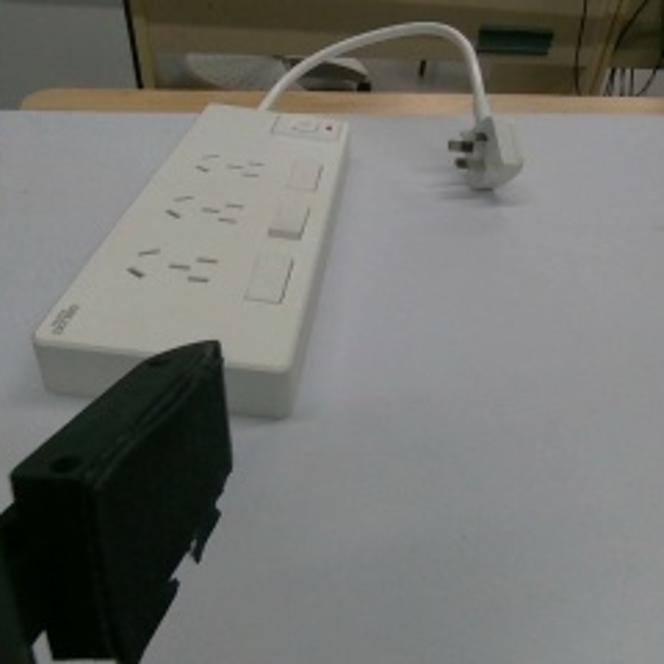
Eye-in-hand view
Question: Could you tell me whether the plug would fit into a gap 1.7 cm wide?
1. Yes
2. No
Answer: 2. No

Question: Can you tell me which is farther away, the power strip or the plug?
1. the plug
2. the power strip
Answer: 1. the plug

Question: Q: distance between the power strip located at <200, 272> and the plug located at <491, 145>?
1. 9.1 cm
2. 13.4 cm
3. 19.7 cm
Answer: 3. 19.7 cm

